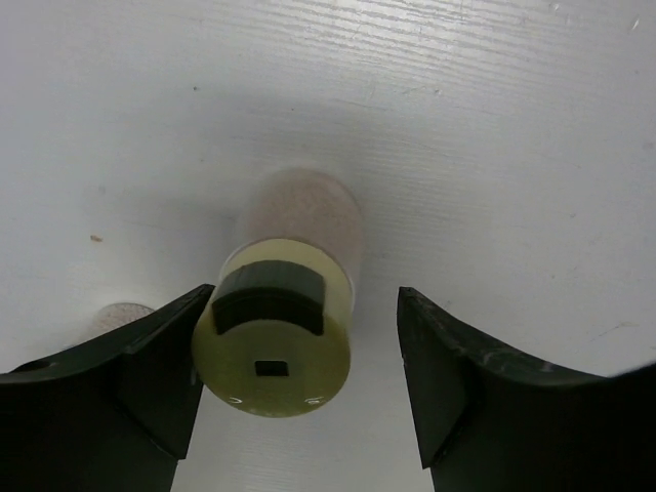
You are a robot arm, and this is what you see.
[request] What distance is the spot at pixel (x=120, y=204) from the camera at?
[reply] Roughly 21.4 cm from the viewpoint.
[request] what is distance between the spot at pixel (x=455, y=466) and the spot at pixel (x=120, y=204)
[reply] About 19.9 cm, straight-line.
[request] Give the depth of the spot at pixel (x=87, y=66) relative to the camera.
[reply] 18.7 cm, roughly.
